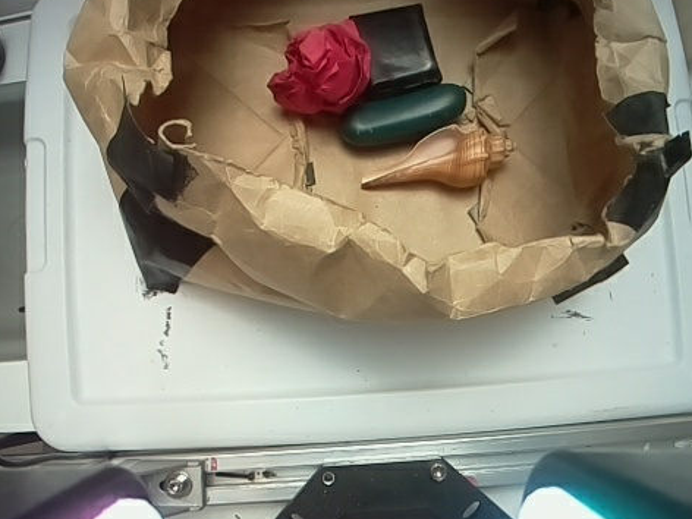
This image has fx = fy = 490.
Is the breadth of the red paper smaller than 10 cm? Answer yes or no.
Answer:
yes
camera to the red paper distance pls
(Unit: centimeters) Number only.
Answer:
24.9
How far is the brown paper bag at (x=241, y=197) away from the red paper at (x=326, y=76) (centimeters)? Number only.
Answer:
11.2
